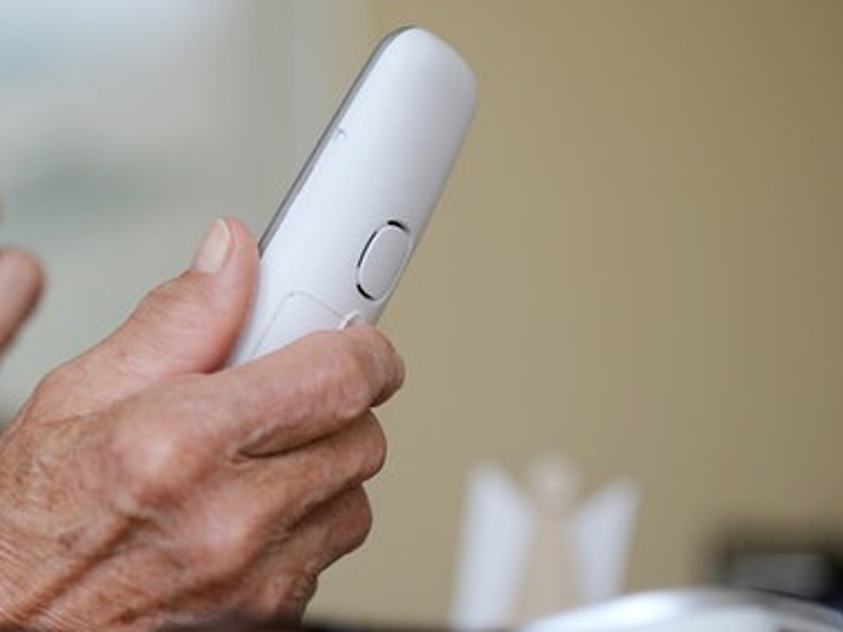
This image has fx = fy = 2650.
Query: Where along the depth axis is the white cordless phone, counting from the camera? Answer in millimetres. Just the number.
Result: 737
